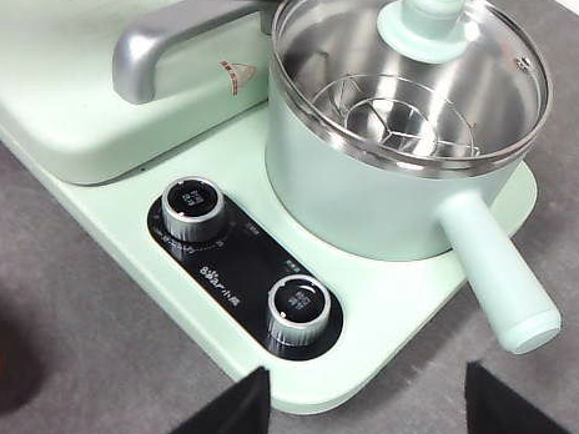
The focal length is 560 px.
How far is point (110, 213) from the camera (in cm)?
32.2
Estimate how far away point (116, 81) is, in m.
0.321
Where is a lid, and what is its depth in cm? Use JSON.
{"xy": [454, 95], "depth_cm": 35.2}
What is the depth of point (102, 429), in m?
0.310
